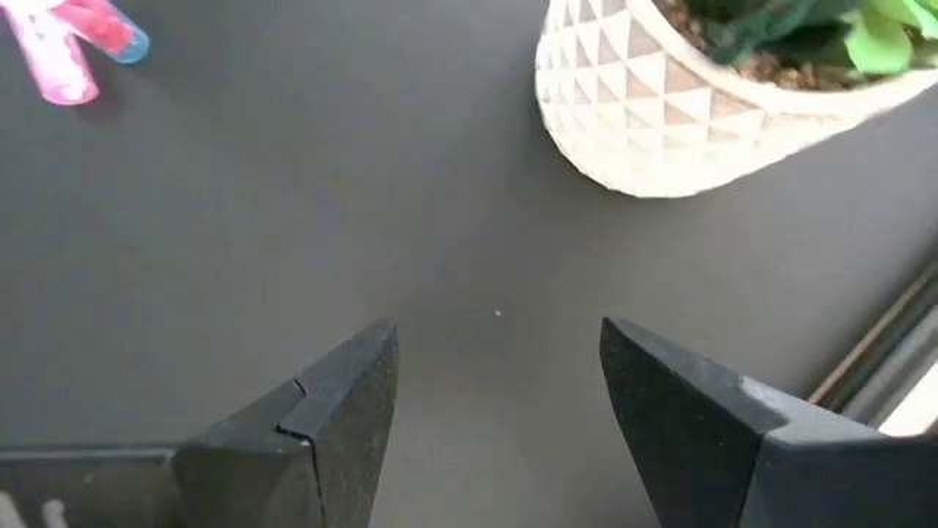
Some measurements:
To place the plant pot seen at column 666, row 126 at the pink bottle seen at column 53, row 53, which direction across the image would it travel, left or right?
left
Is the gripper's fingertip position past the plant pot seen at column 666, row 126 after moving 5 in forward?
Yes.
